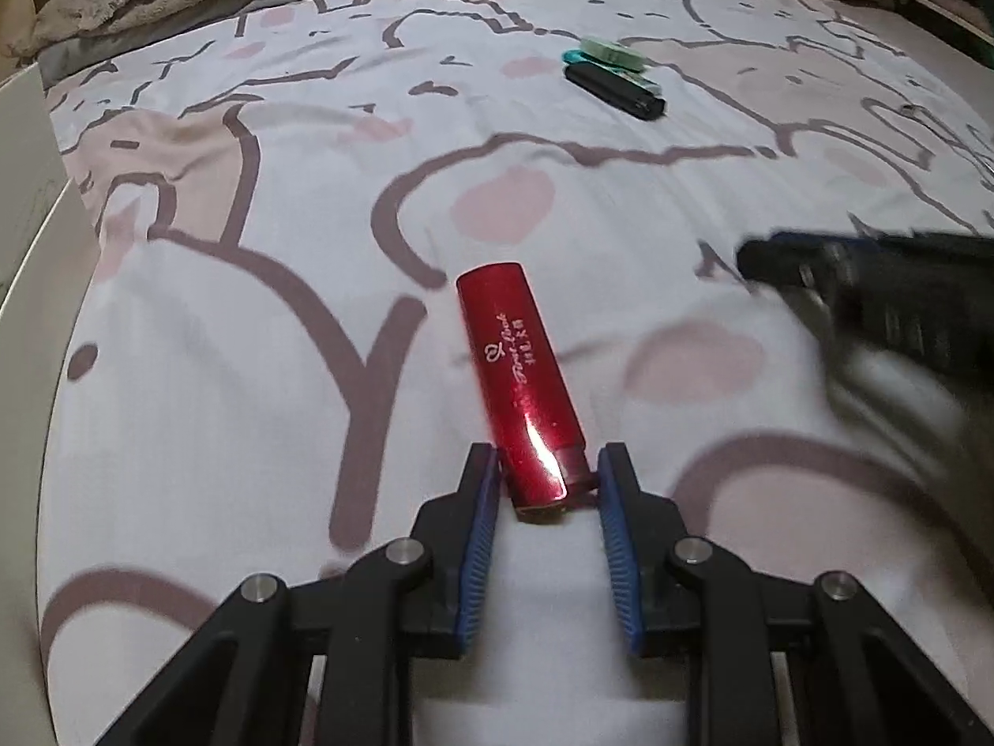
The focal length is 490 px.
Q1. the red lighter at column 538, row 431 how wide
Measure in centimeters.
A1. 2.1 centimeters.

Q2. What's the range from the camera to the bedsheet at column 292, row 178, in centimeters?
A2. 20.6 centimeters.

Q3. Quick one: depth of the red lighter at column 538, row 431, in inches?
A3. 4.7 inches.

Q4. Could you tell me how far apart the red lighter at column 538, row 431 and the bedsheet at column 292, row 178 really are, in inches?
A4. 7.1 inches.

